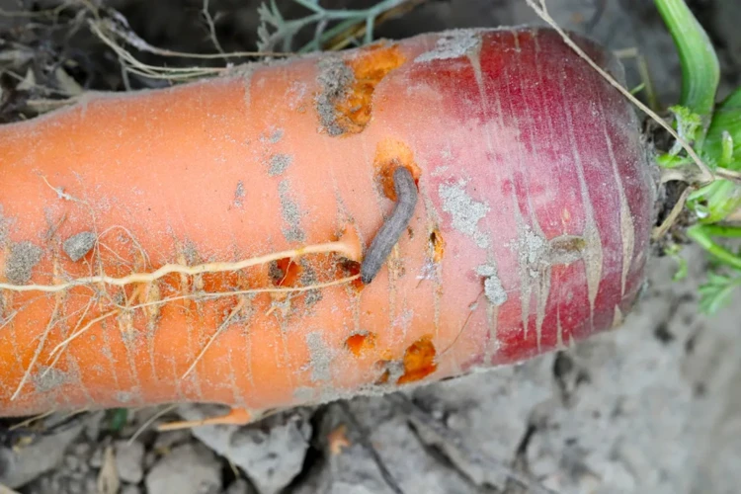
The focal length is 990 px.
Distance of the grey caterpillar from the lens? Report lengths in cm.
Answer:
About 11.8 cm.
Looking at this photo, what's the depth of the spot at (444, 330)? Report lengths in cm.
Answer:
About 12.8 cm.
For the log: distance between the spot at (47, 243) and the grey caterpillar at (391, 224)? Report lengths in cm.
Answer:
About 4.3 cm.
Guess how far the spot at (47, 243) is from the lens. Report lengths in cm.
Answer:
About 12.3 cm.
